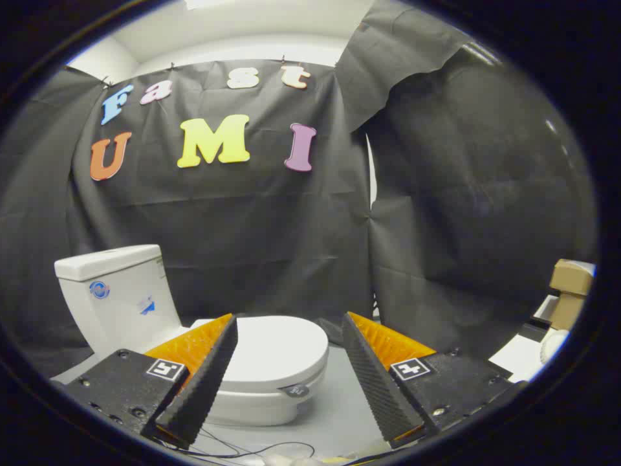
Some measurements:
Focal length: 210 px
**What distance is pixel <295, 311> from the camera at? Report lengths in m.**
Approx. 1.13 m.

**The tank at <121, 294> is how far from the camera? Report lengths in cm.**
Approx. 32 cm.

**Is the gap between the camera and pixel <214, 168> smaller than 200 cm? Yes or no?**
Yes.

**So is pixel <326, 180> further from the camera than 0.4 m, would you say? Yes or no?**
Yes.

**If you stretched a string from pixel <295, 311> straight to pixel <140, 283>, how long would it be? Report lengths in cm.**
Approx. 89 cm.

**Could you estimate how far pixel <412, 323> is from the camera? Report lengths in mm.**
Approx. 725 mm.

